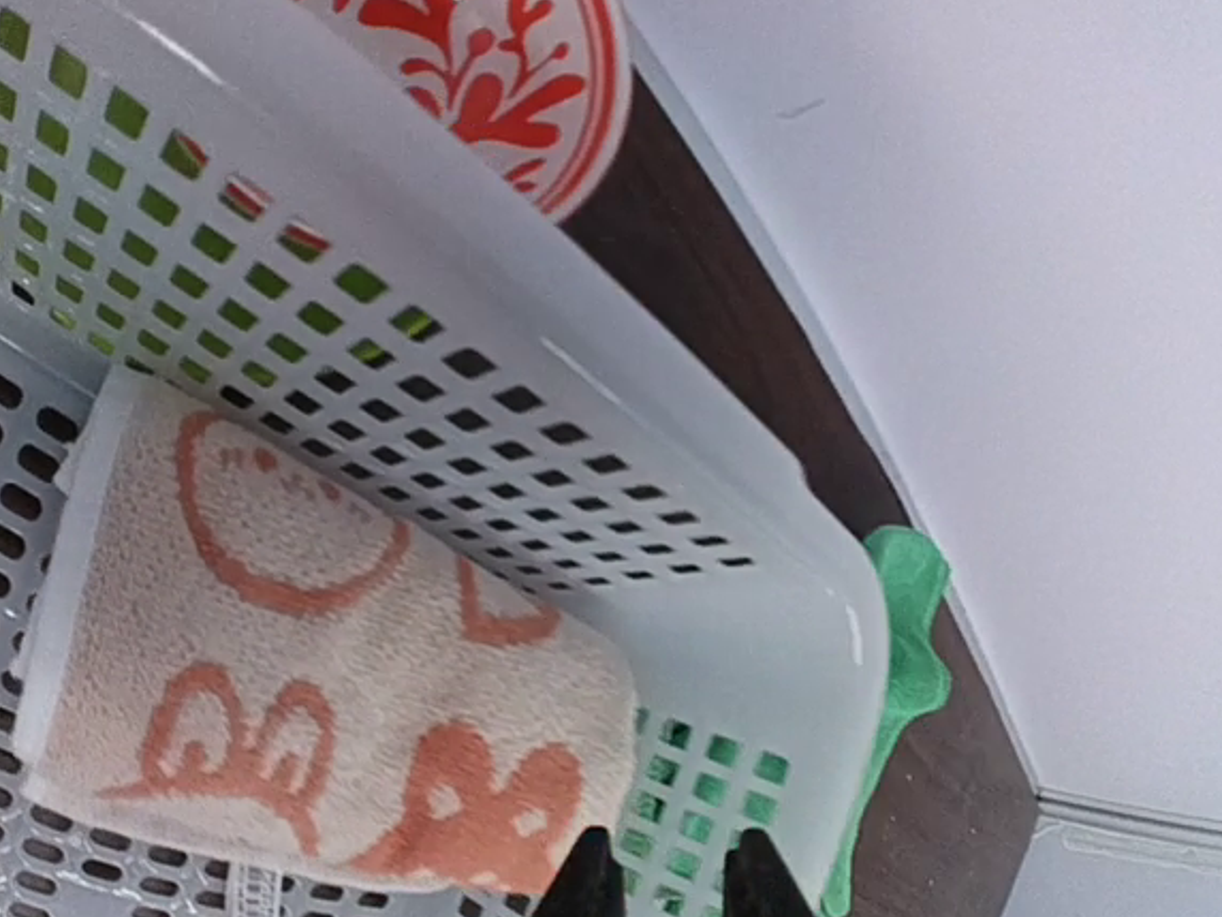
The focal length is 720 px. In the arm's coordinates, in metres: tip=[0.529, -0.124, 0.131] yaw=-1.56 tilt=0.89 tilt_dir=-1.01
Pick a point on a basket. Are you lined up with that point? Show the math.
Basket: at (385, 315)
Where the gripper would land if lowered vertically: (460, 750)
Gap right in the image ≈ -0.026 m
Gap up in the image ≈ 0.078 m
Image right, in the arm's axes = (cos(yaw), sin(yaw)) = (cos(-1.56), sin(-1.56)) = (0.011, -1.000)
Image up, in the arm's axes = (-sin(yaw), cos(yaw)) = (1.000, 0.011)
Move = gap right × image right + gap up × image up = -0.026 × (0.011, -1.000) + 0.078 × (1.000, 0.011) = (0.078, 0.027) m
Goal = tip + move = (0.529, -0.124) + (0.078, 0.027) = (0.607, -0.097) m
Distance to move = √(0.078² + 0.027²) = 0.083 m
Lined up (within 0.02 m)? 0.083 ≥ 0.02, so no
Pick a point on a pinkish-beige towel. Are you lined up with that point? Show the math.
Pinkish-beige towel: at (276, 680)
Where the gripper would land if lowered vertically: (460, 750)
Gap right in the image ≈ -0.036 m
Gap up in the image ≈ 0.019 m
Image right, in the arm's axes = (cos(yaw), sin(yaw)) = (cos(-1.56), sin(-1.56)) = (0.011, -1.000)
Image up, in the arm's axes = (-sin(yaw), cos(yaw)) = (1.000, 0.011)
Move = gap right × image right + gap up × image up = -0.036 × (0.011, -1.000) + 0.019 × (1.000, 0.011) = (0.019, 0.036) m
Goal = tip + move = (0.529, -0.124) + (0.019, 0.036) = (0.548, -0.088) m
Distance to move = √(0.019² + 0.036²) = 0.041 m
Lined up (within 0.02 m)? 0.041 ≥ 0.02, so no
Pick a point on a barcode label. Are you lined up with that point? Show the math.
Barcode label: at (253, 888)
Where the gripper would land if lowered vertically: (460, 750)
Gap right in the image ≈ -0.038 m
Gap up in the image ≈ -0.052 m
Image right, in the arm's axes = (cos(yaw), sin(yaw)) = (cos(-1.56), sin(-1.56)) = (0.011, -1.000)
Image up, in the arm's axes = (-sin(yaw), cos(yaw)) = (1.000, 0.011)
Move = gap right × image right + gap up × image up = -0.038 × (0.011, -1.000) + (-0.052) × (1.000, 0.011) = (-0.052, 0.037) m
Goal = tip + move = (0.529, -0.124) + (-0.052, 0.037) = (0.477, -0.087) m
Distance to move = √((-0.052)² + 0.037²) = 0.064 m
Lined up (within 0.02 m)? 0.064 ≥ 0.02, so no
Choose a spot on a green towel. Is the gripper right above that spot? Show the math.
Green towel: at (913, 571)
Where the gripper would land if lowered vertically: (460, 750)
Gap right in the image ≈ 0.253 m
Gap up in the image ≈ 0.011 m
Image right, in the arm's axes = (cos(yaw), sin(yaw)) = (cos(-1.56), sin(-1.56)) = (0.011, -1.000)
Image up, in the arm's axes = (-sin(yaw), cos(yaw)) = (1.000, 0.011)
Move = gap right × image right + gap up × image up = 0.253 × (0.011, -1.000) + 0.011 × (1.000, 0.011) = (0.014, -0.253) m
Goal = tip + move = (0.529, -0.124) + (0.014, -0.253) = (0.543, -0.377) m
Distance to move = √(0.014² + (-0.253)²) = 0.253 m
Lined up (within 0.02 m)? 0.253 ≥ 0.02, so no
